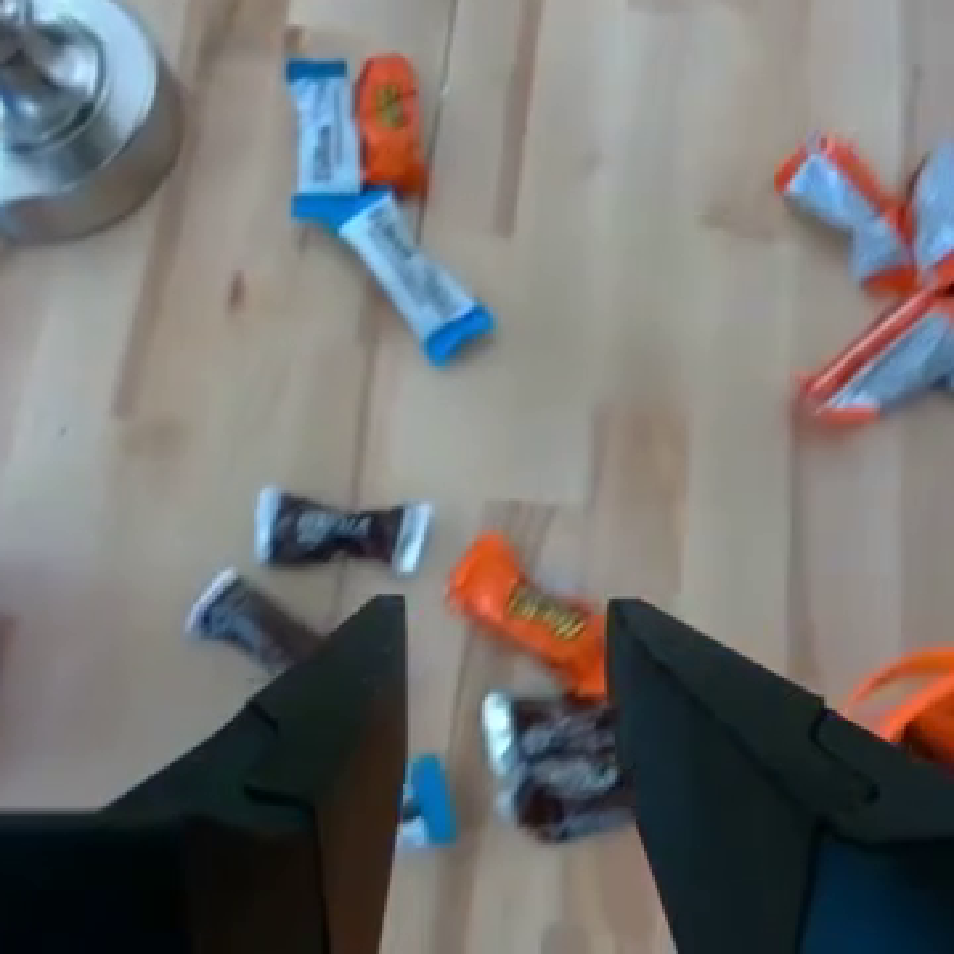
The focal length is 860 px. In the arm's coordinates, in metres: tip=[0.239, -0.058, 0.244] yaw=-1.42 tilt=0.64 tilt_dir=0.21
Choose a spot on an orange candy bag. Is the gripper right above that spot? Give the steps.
Orange candy bag: at (385, 94)
Going straight down, the gripper lands at: (486, 706)
Offset right in the image ≈ -0.043 m
Offset up in the image ≈ 0.285 m
Image right, in the arm's axes = (cos(yaw), sin(yaw)) = (cos(-1.42), sin(-1.42)) = (0.150, -0.989)
Image up, in the arm's axes = (-sin(yaw), cos(yaw)) = (0.989, 0.150)
Move = offset right × image right + offset up × image up = -0.043 × (0.150, -0.989) + 0.285 × (0.989, 0.150) = (0.275, 0.085) m
New position = tip + move = (0.239, -0.058) + (0.275, 0.085) = (0.514, 0.027) m
Distance to move = √(0.275² + 0.085²) = 0.288 m
Lined up (within 0.02 m)? 0.288 ≥ 0.02, so no
